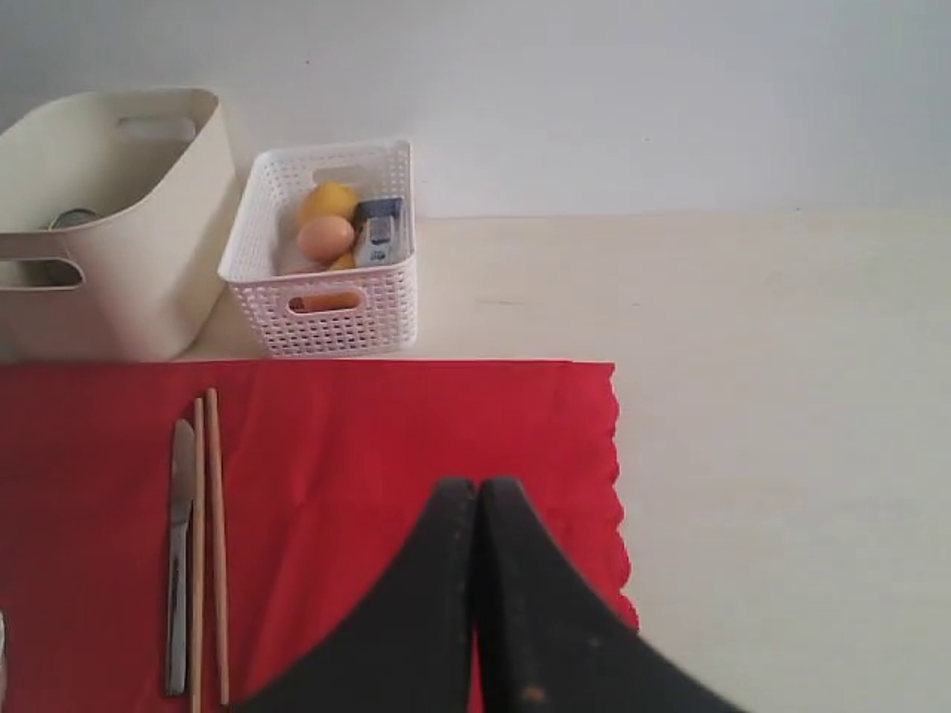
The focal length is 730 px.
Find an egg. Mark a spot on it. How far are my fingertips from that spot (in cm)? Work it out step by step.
Where the fingertips would meet: pixel (481, 533), depth: about 12.0 cm
Egg: pixel (324, 238), depth: about 64.5 cm
Ahead = object depth - fingertip depth = 64.5 - 12.0 = 52.5 cm
Right of the fingertips: about -13.1 cm
Down from the fingertips: about -11.2 cm
Distance = sqrt(ahead^2 + right^2 + down^2) = sqrt(52.5^2 + (-13.1)^2 + (-11.2)^2) = 55.3 cm
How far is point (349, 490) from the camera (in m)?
0.48
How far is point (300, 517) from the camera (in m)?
0.47
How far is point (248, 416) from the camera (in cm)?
53.9
